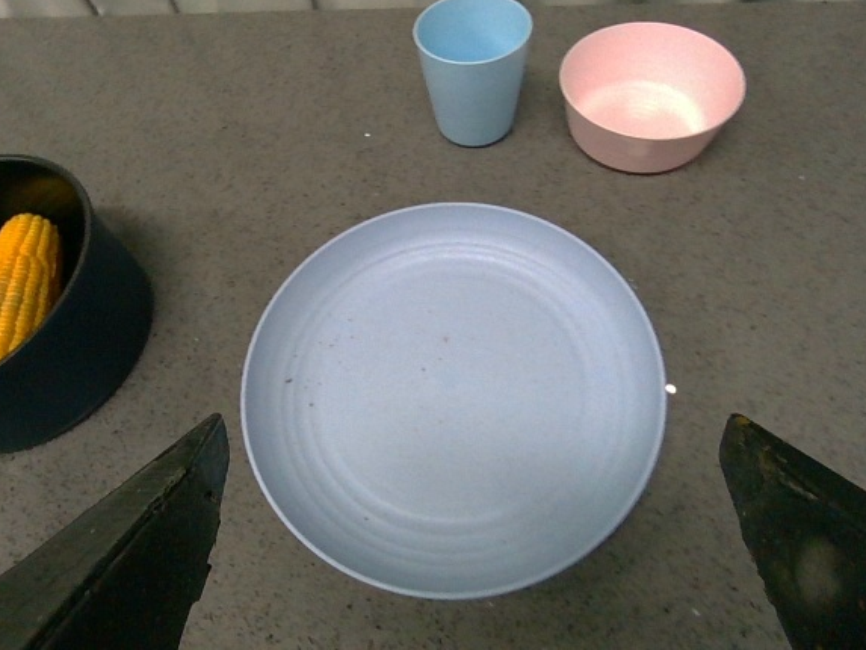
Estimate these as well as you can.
Sideways, where's the corn compared to the fingertips? (in centimetres)
24.8 cm left

Still short of the corn after the jaws advance 51 cm straight ahead? Return a boolean.
False

